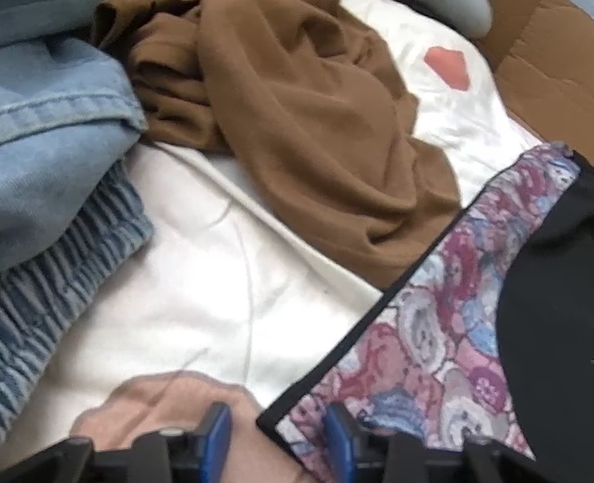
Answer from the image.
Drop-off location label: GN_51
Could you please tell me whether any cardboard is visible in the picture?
Yes, there is cardboard in the upper right corner.
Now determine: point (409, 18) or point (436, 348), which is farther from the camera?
Point (409, 18).
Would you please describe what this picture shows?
Several pieces of clothing and fabric, including blue denim, a brown garment and a black piece with a colorful patterned panel, lie on a white printed cloth, with gripper tips at the bottom edge.
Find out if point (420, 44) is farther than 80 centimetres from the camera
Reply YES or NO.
NO.
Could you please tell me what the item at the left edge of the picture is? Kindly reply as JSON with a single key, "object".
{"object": "blue denim garment"}
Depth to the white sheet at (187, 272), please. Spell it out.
Seventeen centimetres.
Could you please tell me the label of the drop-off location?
It is GN_51.
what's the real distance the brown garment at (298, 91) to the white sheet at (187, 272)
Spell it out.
Eleven centimetres.
